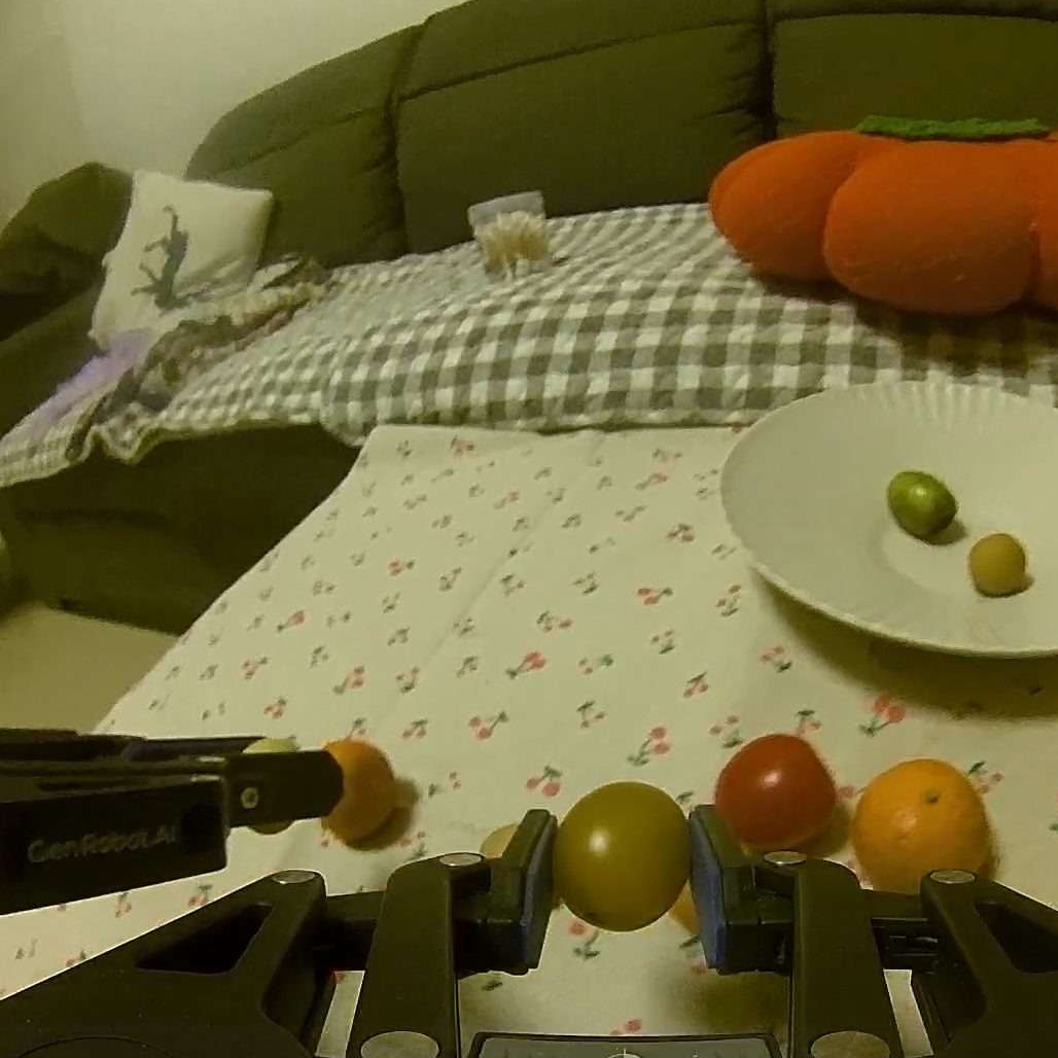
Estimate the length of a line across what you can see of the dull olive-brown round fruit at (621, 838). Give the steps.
Physical span ≈ 2.7 cm
Edge pixels: (621, 782), (621, 930)
Span in pixels = 930 - 782 = 148 px
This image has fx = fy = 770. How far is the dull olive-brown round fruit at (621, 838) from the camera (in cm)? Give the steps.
Distance from the camera = focal length · physical span / span in pixels = 770 · 2.7 / 148 = 14.0 cm
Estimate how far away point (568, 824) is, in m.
0.134
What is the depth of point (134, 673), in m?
0.963
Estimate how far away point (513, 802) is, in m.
0.274
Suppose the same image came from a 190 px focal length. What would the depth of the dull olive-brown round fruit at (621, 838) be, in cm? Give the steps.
Distance from the camera = focal length · physical span / span in pixels = 190 · 2.7 / 148 = 3.5 cm
